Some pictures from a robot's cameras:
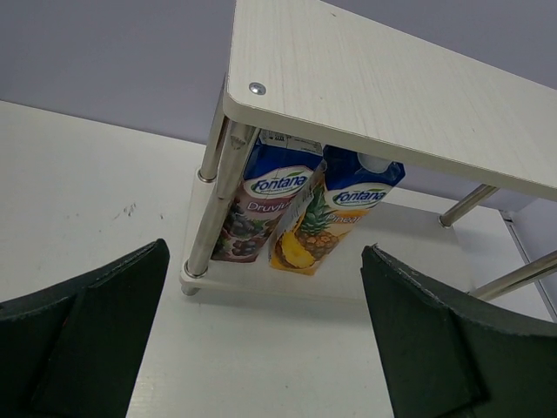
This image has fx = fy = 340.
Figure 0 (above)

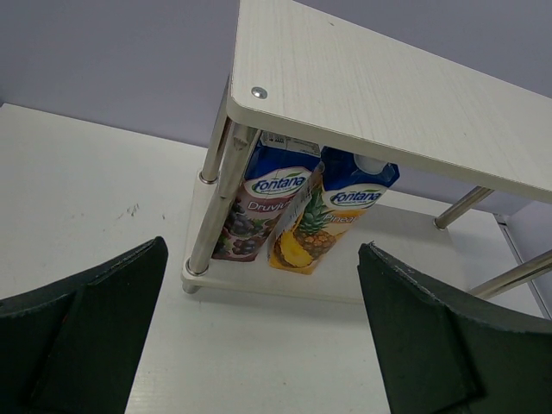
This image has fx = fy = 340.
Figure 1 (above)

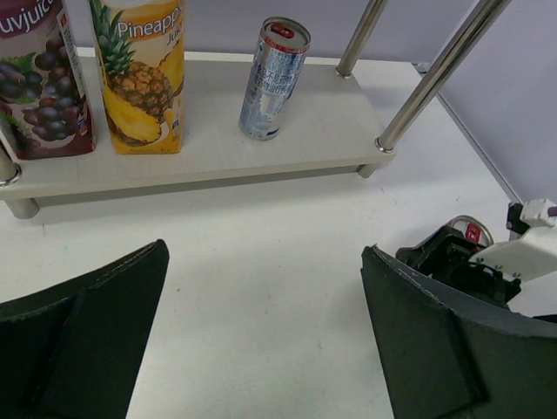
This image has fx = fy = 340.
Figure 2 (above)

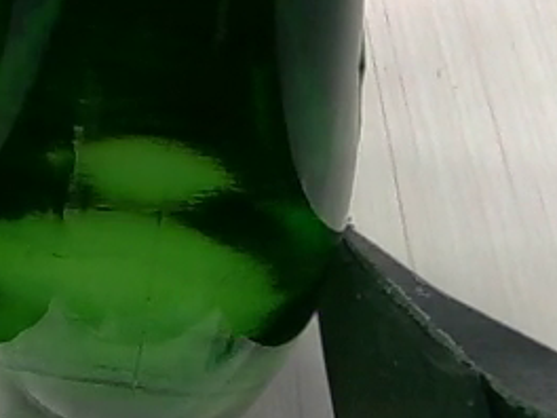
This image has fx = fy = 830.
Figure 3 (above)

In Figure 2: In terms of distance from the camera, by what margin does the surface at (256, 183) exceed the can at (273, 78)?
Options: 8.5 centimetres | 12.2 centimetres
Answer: 12.2 centimetres
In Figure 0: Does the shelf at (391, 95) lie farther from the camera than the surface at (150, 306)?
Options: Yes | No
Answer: Yes
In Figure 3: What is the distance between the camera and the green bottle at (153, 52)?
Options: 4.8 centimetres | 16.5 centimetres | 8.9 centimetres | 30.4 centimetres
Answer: 8.9 centimetres
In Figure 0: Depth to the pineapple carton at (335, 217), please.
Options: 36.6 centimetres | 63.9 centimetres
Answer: 36.6 centimetres
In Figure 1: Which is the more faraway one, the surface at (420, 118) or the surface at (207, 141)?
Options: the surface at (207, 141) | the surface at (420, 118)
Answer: the surface at (207, 141)
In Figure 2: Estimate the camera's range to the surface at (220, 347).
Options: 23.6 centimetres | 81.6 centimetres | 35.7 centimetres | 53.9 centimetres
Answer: 35.7 centimetres
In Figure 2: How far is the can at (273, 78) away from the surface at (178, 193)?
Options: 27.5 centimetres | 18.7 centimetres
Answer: 18.7 centimetres
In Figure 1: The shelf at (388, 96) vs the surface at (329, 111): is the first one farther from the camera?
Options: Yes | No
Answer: Yes
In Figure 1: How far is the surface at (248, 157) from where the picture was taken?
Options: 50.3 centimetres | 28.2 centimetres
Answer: 28.2 centimetres
